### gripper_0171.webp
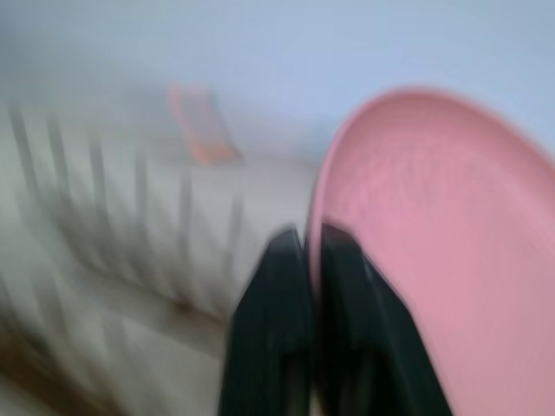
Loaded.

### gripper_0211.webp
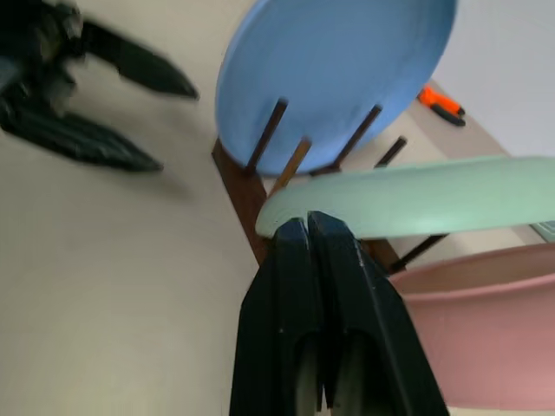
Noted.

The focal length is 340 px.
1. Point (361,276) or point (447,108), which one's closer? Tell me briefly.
Point (361,276) is closer.
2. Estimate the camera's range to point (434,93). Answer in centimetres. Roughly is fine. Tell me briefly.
It's roughly 58 cm from the lens.
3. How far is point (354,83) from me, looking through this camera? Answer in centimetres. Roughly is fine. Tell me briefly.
Roughly 29 cm.
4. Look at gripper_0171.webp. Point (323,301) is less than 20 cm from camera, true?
Yep.
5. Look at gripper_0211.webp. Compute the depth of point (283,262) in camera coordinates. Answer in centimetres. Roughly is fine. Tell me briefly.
7 cm from the camera.
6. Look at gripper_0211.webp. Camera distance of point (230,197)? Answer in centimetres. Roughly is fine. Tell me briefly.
The camera is 28 cm from point (230,197).
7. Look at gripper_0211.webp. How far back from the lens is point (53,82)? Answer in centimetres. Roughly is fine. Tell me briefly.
17 cm or so.
